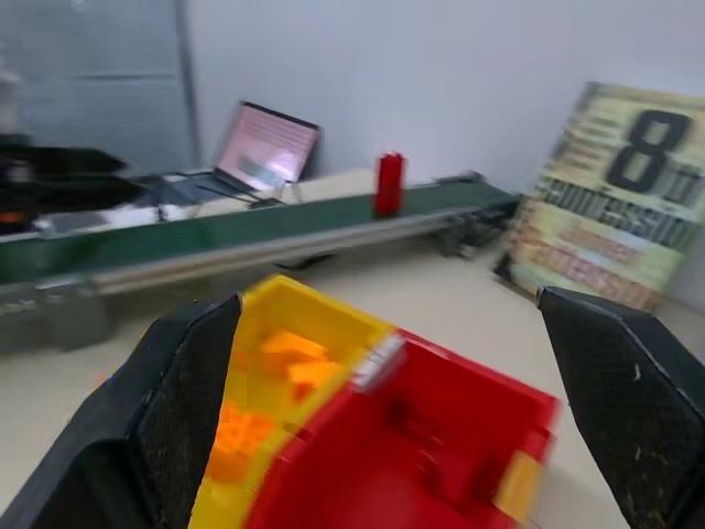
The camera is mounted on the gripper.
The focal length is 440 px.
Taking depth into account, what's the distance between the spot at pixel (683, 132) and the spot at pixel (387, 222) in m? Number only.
0.315
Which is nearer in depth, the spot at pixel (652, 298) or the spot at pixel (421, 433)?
spot at pixel (421, 433)
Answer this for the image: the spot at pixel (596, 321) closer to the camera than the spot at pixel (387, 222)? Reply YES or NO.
YES
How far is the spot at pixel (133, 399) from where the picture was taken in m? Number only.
0.061
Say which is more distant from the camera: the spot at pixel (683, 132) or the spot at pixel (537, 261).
spot at pixel (537, 261)
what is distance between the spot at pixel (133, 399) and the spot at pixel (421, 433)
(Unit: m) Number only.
0.299
